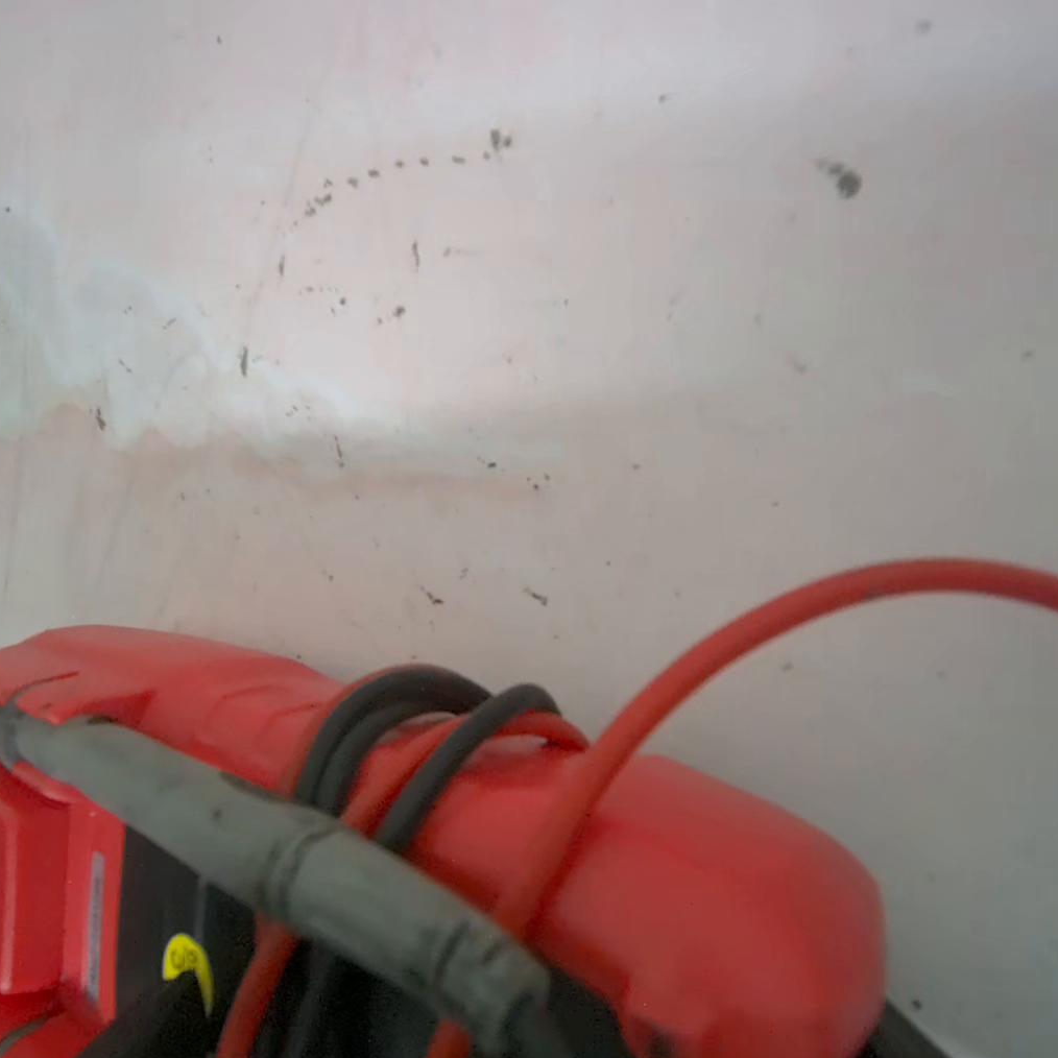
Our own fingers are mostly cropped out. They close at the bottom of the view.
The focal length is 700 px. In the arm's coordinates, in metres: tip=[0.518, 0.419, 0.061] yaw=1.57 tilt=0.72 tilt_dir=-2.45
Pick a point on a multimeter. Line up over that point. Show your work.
Multimeter: at (691, 865)
Where the gripper would land: (586, 937)
Error right in the image ≈ 0.032 m
Error up in the image ≈ 0.028 m
Image right, in the arm's axes = (cos(yaw), sin(yaw)) = (cos(1.57), sin(1.57)) = (0.001, 1.000)
Image up, in the arm's axes = (-sin(yaw), cos(yaw)) = (-1.000, 0.001)
Move = error right · image right + error up · image up = 0.032 · (0.001, 1.000) + 0.028 · (-1.000, 0.001) = (-0.028, 0.032) m
New position = tip + move = (0.518, 0.419) + (-0.028, 0.032) = (0.490, 0.451) m
Length of the move = √((-0.028)² + 0.032²) = 0.043 m
Already lined up (within 0.02 m)? 0.043 ≥ 0.02, so no
